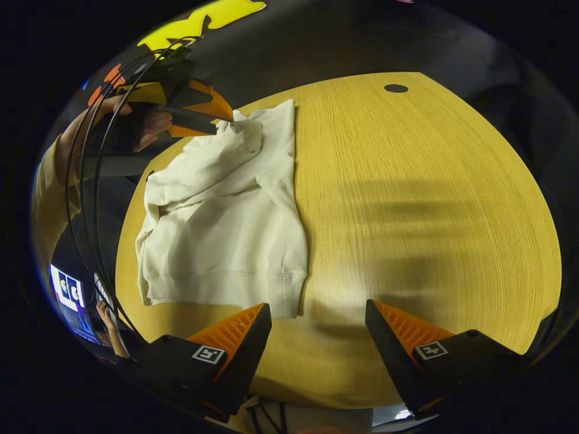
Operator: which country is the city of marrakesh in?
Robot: marrakesh is in morocco.
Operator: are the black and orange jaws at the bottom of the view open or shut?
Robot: they're open, with a wide gap between them.
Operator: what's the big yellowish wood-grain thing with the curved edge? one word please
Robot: table
Operator: I want to know how far the table @ column 431, row 211 is from the camera. Report lengths in cm.
Robot: Around 17.4 cm
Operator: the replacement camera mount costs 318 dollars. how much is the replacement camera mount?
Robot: 318 dollars
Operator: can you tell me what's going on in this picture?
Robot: a fisheye view from a gripper shows a cream piece of clothing lying on a wood-grain table, with a person's hand holding another black and orange gripper over it.
